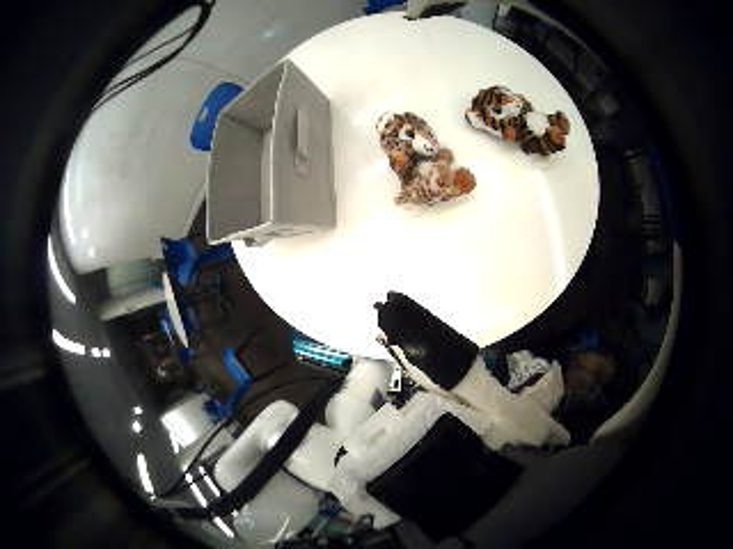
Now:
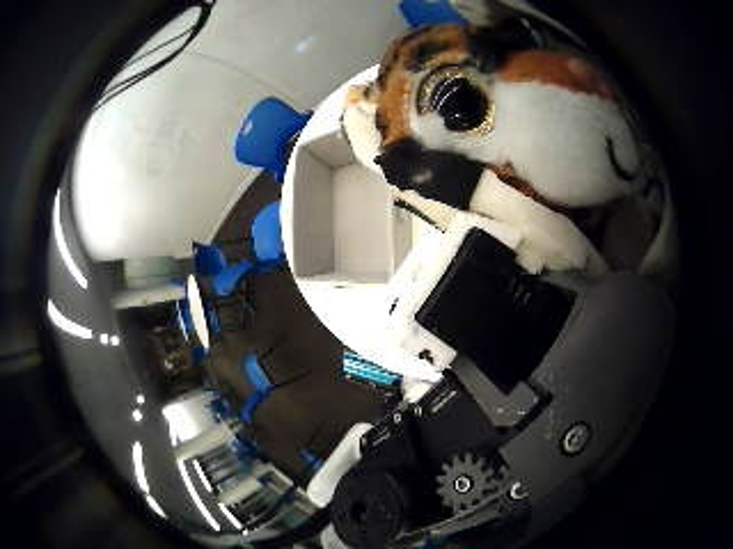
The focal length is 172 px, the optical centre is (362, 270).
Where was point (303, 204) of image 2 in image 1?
[222, 167]
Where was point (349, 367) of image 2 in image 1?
[297, 347]
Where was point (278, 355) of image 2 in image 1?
[254, 348]
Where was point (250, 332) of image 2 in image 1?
[228, 327]
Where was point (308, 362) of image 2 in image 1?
[284, 352]
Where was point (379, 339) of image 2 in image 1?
[313, 311]
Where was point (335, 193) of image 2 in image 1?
[263, 155]
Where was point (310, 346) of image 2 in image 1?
[284, 335]
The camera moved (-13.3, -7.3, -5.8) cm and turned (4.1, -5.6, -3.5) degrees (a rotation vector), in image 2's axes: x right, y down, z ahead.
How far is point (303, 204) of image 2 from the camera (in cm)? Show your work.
Match in image 1: (222, 167)
Lens distortion: too large to triangulate
Depth ≈ 38.8 cm
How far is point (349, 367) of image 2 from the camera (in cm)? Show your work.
Match in image 1: (297, 347)
Lens distortion: too large to triangulate
Depth ≈ 59.0 cm
